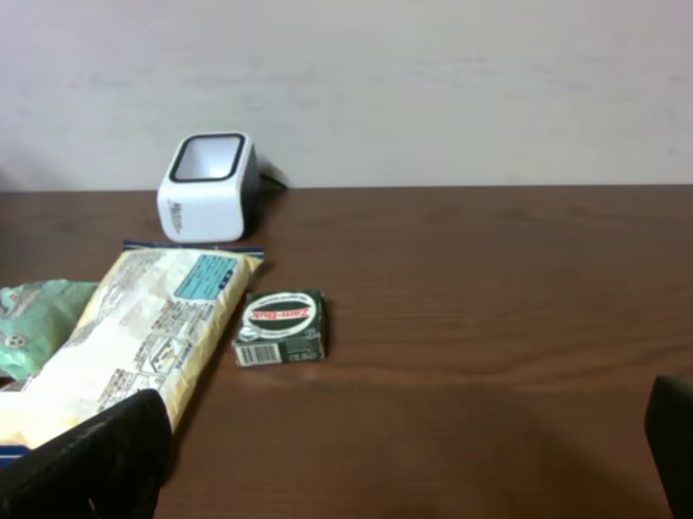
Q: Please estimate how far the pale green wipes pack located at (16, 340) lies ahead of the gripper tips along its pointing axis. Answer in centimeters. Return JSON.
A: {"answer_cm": 19.9}
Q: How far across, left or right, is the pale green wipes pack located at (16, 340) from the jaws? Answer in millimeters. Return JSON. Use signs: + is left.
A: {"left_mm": 270}
